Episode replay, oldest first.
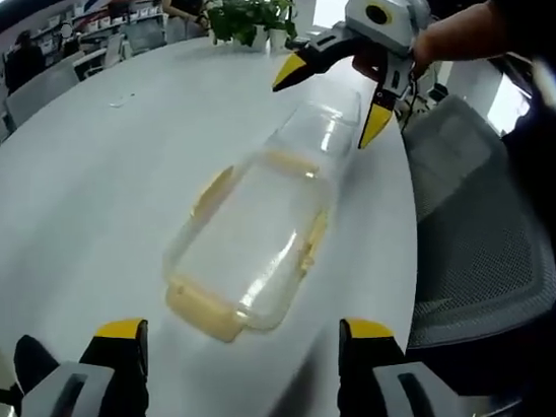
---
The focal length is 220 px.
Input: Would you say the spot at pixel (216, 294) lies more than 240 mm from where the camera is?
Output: no
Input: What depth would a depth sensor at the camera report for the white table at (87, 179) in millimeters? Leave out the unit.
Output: 202
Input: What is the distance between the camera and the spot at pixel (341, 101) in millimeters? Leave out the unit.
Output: 442
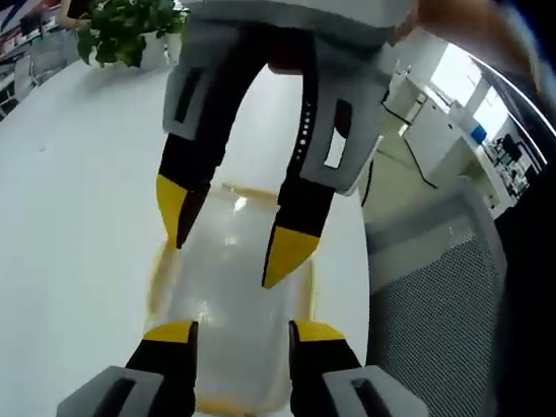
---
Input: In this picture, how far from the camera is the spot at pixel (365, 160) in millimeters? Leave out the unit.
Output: 79
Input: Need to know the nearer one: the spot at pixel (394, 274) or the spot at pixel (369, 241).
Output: spot at pixel (394, 274)
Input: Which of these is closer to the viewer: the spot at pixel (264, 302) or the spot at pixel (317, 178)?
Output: spot at pixel (317, 178)
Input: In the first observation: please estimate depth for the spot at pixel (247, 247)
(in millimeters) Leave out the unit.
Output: 183
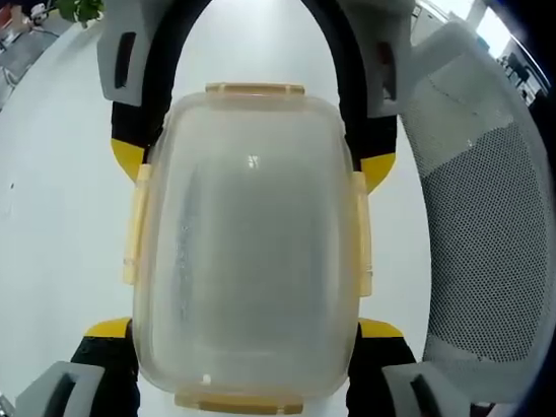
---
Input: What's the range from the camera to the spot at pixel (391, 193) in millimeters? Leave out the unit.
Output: 191
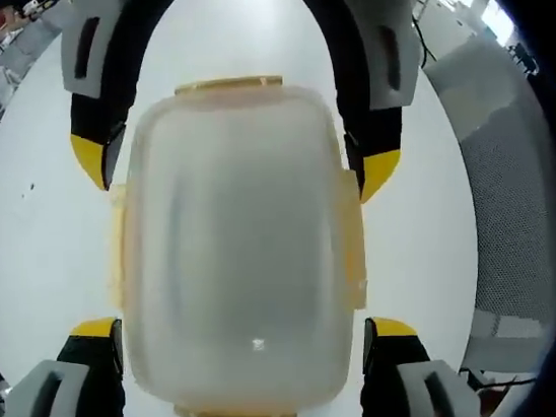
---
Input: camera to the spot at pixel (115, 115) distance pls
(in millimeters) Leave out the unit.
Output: 68
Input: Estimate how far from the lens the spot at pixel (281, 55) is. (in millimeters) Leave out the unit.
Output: 207
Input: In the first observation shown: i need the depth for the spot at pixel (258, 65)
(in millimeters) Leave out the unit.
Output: 554
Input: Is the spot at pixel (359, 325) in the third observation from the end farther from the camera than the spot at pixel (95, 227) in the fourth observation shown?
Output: yes
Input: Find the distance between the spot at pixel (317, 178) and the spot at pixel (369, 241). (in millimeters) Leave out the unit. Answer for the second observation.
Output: 264
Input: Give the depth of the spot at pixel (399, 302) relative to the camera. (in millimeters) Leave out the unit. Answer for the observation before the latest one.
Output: 160
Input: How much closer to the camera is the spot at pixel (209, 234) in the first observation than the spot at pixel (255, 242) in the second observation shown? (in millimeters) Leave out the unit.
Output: 59
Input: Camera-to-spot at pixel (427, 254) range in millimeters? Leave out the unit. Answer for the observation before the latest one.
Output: 176
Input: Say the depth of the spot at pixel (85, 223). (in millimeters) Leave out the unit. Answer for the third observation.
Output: 149
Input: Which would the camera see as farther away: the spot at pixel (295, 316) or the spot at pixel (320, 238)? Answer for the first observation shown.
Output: spot at pixel (320, 238)
